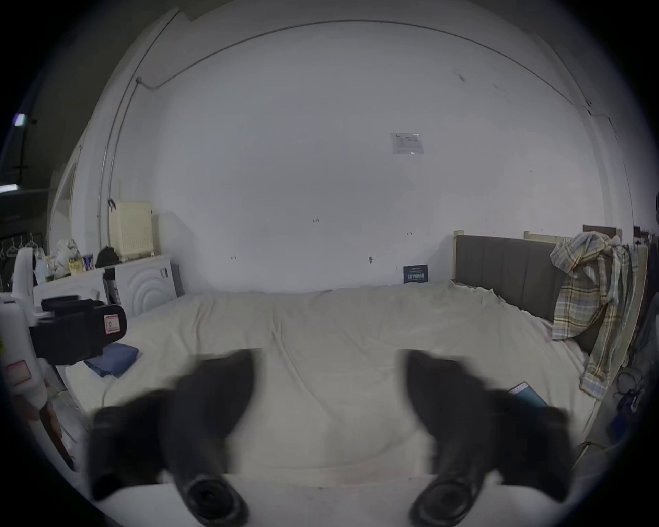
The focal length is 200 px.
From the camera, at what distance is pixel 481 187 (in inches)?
43.02

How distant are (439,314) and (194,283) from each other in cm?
174.4

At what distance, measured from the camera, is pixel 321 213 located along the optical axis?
4.061 feet

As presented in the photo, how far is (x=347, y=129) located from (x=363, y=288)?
3.548 feet

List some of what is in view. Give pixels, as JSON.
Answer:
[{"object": "likeliest shirt", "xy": [588, 307]}, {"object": "headboard", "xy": [506, 271]}]

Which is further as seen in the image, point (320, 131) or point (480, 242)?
point (320, 131)

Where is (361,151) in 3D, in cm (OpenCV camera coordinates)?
(21.1, -74.8, 115.1)

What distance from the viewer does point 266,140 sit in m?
1.186

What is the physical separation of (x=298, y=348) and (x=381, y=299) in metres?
0.537

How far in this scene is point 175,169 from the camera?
1.265 metres

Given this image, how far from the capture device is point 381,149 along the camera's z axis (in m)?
1.136

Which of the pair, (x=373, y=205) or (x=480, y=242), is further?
(x=373, y=205)

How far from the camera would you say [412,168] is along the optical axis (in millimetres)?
1138

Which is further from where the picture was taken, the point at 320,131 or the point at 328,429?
the point at 320,131

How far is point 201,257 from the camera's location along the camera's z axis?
135.9 cm

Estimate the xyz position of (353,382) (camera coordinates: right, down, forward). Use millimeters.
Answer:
(58, 292, 422)

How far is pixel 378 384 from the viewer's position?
39.9cm

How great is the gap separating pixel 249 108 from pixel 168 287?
5.149 ft
